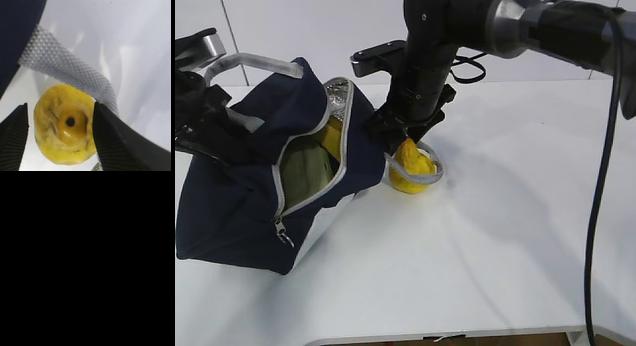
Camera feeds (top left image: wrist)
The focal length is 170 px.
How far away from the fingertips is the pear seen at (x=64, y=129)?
Close to 1.0 cm.
